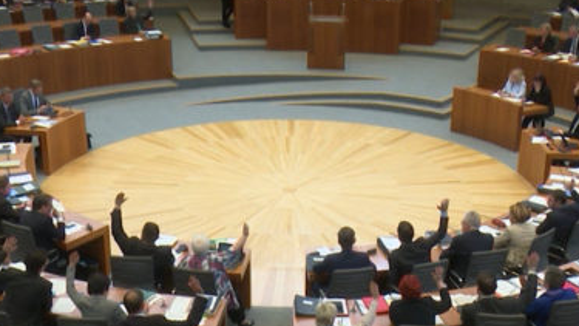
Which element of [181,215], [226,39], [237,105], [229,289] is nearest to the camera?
[229,289]

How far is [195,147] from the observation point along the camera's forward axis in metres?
15.1

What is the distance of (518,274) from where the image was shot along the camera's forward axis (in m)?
9.52

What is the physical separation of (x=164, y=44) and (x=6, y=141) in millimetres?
5614

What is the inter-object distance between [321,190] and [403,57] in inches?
306

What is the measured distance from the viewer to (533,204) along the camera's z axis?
35.2 feet

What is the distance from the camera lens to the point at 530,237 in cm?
931

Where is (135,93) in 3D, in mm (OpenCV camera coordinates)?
(-3323, -1483, 17978)

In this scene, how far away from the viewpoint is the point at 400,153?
14.9 meters

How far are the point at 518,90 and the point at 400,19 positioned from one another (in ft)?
19.9

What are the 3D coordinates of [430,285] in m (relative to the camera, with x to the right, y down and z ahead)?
(1.54, 1.33, 8.89)

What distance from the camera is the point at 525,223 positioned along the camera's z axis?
30.8 ft

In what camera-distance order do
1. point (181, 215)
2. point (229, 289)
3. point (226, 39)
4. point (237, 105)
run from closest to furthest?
point (229, 289) < point (181, 215) < point (237, 105) < point (226, 39)

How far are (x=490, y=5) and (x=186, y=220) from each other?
1537 centimetres

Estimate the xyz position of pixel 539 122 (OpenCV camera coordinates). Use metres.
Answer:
(4.47, -0.71, 14.64)

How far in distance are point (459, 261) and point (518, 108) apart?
6.29 meters

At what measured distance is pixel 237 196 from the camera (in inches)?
514

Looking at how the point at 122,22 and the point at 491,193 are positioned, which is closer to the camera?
the point at 491,193

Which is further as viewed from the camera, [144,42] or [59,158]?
[144,42]

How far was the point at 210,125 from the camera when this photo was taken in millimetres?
16330

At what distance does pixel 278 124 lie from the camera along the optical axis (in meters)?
16.5

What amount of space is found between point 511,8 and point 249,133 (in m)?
11.5

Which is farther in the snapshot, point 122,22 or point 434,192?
point 122,22
